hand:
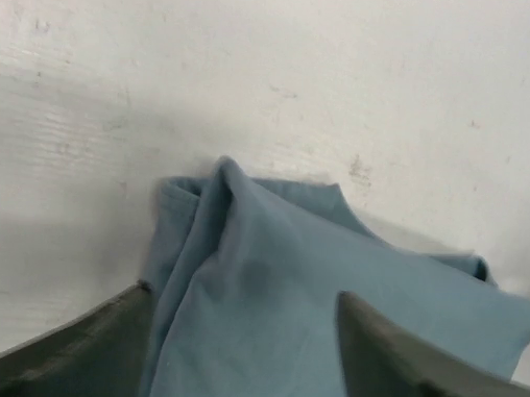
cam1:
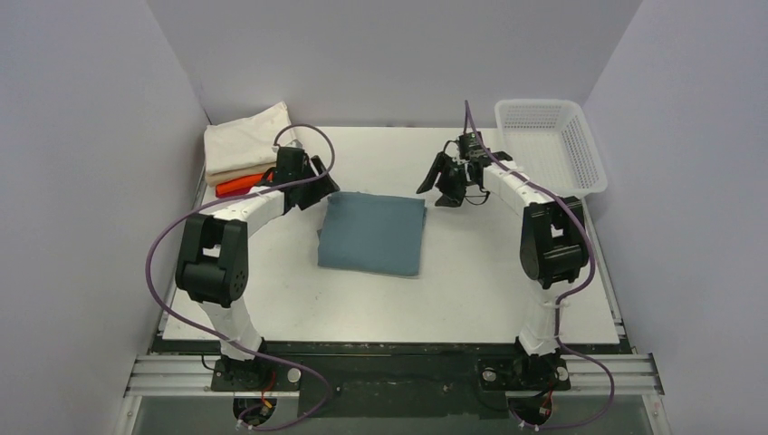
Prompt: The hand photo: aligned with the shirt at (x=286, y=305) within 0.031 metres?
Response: No.

